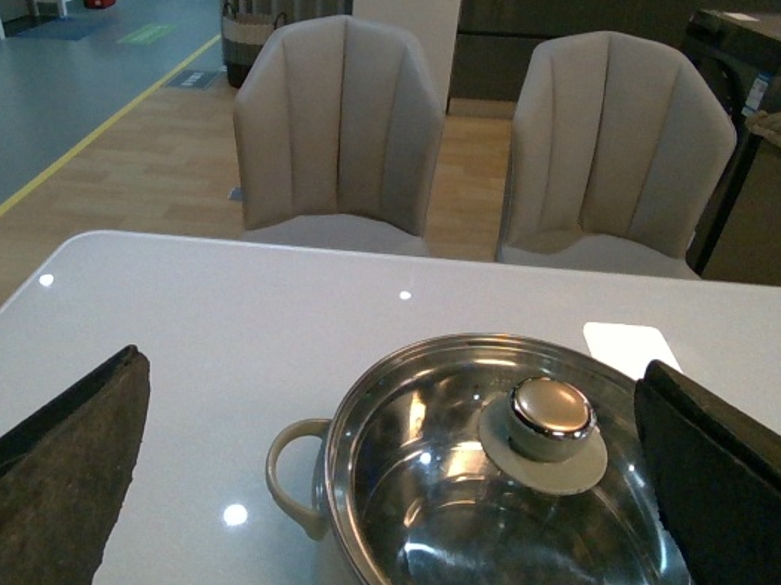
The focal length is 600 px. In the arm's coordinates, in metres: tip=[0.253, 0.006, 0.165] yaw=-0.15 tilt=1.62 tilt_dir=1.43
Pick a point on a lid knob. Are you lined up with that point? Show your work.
Lid knob: at (553, 414)
Going straight down, the gripper lands: below the picture
Gap right in the picture ≈ 0.108 m
Gap up in the picture ≈ 0.153 m
Picture right, in the arm's axes = (cos(yaw), sin(yaw)) = (cos(-0.15), sin(-0.15)) = (0.989, -0.149)
Picture up, in the arm's axes = (-sin(yaw), cos(yaw)) = (0.149, 0.989)
Move = gap right * picture right + gap up * picture up = 0.108 * (0.989, -0.149) + 0.153 * (0.149, 0.989) = (0.130, 0.135) m
Target = tip + move = (0.253, 0.006) + (0.130, 0.135) = (0.383, 0.141) m
Distance to move = sqrt(0.130^2 + 0.135^2) = 0.187 m
Lined up (within 0.02 m)? 0.187 >= 0.02, so no
